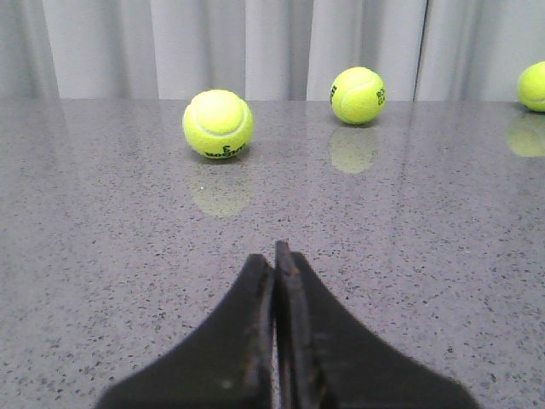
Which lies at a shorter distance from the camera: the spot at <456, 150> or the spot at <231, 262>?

spot at <231, 262>

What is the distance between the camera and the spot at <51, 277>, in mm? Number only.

247

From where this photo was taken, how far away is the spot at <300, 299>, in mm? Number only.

91

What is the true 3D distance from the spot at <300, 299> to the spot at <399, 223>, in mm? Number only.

226

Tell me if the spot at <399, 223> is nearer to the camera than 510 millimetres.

Yes

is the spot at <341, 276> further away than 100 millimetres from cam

Yes

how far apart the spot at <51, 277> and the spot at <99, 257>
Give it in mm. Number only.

28

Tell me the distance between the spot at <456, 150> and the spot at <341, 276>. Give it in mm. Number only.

259

